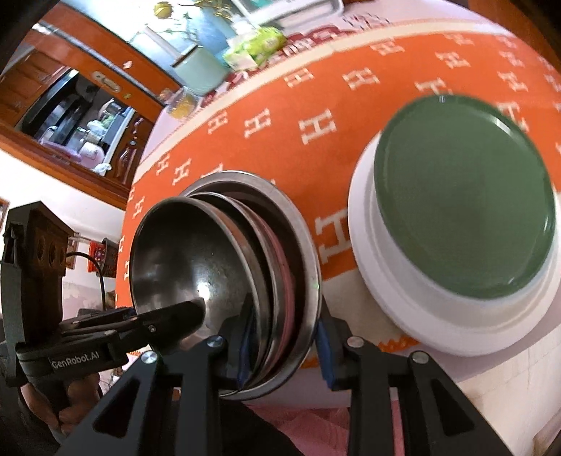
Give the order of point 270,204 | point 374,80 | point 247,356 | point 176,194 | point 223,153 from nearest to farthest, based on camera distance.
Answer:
point 247,356 < point 270,204 < point 374,80 < point 223,153 < point 176,194

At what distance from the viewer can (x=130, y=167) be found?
128.0cm

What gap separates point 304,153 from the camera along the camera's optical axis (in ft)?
0.81

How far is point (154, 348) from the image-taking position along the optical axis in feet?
0.39

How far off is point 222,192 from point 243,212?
50 mm

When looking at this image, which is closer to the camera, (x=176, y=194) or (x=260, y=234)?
(x=260, y=234)

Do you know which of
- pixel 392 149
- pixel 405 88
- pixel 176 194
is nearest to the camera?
pixel 392 149

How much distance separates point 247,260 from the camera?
0.10 meters

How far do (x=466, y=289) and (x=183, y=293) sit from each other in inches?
8.19

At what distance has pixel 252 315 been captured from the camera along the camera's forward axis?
10.0 cm

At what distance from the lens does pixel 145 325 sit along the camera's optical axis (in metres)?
0.11

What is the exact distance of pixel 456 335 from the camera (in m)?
0.10

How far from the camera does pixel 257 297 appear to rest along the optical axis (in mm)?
93

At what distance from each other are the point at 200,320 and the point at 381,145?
19.9 centimetres

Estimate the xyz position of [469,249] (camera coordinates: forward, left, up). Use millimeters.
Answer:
(109, -129, -12)

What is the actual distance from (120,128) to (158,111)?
94.0cm

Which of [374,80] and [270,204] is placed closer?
[270,204]

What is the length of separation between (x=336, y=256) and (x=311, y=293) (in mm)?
89

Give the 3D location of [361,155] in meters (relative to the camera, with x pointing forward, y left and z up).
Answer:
(0.211, -0.084, 0.076)

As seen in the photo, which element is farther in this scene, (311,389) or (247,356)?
(311,389)

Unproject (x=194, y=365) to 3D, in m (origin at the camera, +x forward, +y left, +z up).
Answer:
(0.062, 0.031, -0.048)

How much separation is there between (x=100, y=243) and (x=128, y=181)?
0.46 metres

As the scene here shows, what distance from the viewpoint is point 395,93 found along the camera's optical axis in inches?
8.49
